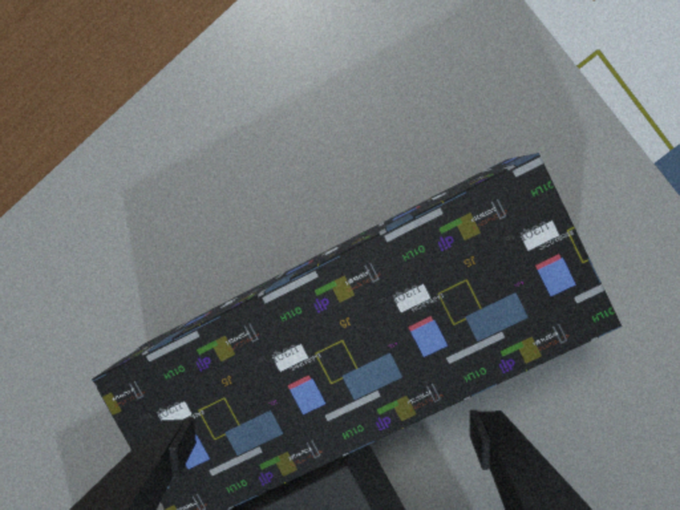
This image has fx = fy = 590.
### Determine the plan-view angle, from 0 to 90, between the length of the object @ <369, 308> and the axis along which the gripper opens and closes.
About 25 degrees

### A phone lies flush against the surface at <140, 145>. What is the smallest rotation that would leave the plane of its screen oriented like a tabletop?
About 0 degrees

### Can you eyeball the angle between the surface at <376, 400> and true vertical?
About 90 degrees

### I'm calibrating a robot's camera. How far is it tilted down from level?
About 82 degrees

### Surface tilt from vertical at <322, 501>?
About 90 degrees

